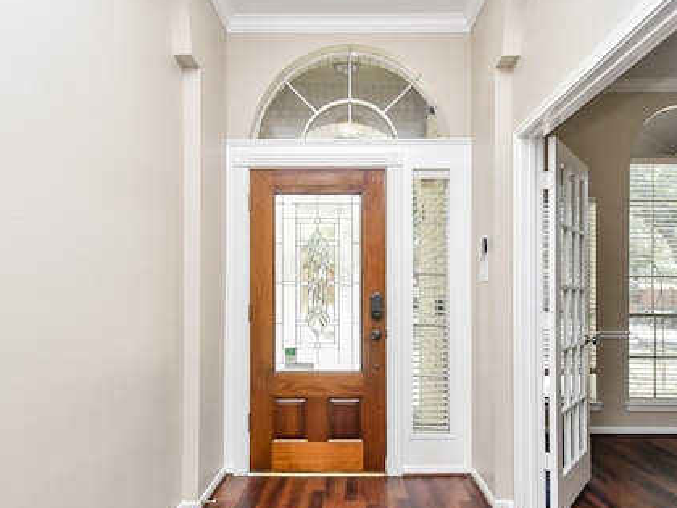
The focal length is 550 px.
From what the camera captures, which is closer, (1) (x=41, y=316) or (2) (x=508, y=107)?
(1) (x=41, y=316)

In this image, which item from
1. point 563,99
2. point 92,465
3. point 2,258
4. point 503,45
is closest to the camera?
point 2,258

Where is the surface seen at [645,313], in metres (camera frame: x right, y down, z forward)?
(2.61, 0.51, 4.53)

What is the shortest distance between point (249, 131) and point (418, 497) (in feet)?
8.30

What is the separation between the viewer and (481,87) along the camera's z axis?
340cm

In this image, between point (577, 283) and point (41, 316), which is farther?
point (577, 283)

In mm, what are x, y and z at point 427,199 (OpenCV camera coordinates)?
(602, -362, 3660)

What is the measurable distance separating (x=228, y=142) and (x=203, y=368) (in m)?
1.49

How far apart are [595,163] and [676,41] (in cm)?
108

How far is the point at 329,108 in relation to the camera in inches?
151

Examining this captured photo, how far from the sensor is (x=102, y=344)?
2.01 metres

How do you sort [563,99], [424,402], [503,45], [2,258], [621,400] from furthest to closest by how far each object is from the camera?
[621,400] > [424,402] > [503,45] > [563,99] > [2,258]

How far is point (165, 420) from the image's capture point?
2.65 meters

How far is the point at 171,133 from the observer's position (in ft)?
9.26

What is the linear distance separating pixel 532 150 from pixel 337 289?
1.50 meters

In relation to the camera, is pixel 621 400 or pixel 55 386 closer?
pixel 55 386

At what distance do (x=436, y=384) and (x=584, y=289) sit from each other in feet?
3.65

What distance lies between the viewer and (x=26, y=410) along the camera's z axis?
1562 millimetres

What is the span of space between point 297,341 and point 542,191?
70.8 inches

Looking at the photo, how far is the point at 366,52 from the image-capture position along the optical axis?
3793mm

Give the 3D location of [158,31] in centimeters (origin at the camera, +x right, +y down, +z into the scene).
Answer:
(-84, -105, 268)

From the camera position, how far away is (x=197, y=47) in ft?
9.92

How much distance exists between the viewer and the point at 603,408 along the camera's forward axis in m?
4.44
